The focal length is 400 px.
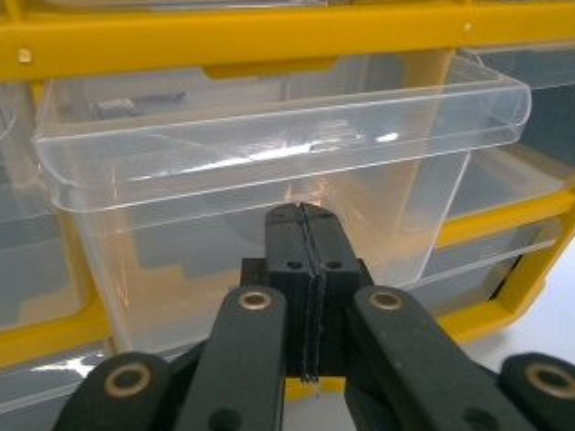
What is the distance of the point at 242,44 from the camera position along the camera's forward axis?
9.9cm

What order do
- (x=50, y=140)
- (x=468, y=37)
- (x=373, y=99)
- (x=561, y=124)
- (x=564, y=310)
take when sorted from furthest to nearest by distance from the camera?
1. (x=564, y=310)
2. (x=561, y=124)
3. (x=468, y=37)
4. (x=373, y=99)
5. (x=50, y=140)

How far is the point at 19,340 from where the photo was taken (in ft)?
0.411

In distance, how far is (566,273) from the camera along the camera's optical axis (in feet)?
1.153

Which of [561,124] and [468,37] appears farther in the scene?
[561,124]

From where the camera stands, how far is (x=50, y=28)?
0.080 metres

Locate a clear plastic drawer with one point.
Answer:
(281, 151)

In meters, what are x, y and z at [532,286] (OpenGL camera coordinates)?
(0.155, -0.045, -0.262)

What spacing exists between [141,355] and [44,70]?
0.218 ft

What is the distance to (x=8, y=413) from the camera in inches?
6.05

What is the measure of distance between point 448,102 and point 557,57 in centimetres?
8.2

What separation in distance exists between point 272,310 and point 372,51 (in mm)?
83

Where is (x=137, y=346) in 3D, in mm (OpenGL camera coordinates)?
(-54, -47, -139)

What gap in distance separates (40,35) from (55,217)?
5.2 centimetres

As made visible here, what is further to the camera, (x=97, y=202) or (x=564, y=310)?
(x=564, y=310)

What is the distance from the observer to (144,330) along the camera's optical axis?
13.5cm

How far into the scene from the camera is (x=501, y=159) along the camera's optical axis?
0.616ft

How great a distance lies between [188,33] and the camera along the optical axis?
3.63 inches
